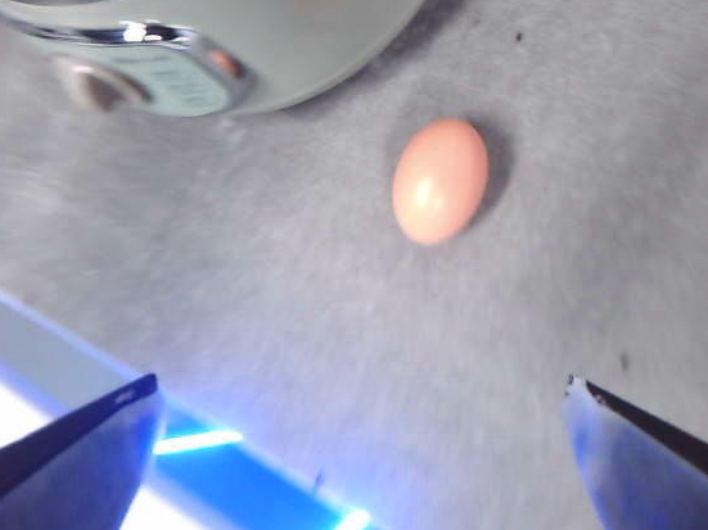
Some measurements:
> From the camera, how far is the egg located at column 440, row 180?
264 millimetres
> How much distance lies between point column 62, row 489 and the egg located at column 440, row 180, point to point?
212 millimetres
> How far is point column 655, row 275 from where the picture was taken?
265 millimetres
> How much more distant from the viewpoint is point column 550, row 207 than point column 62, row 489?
203 millimetres
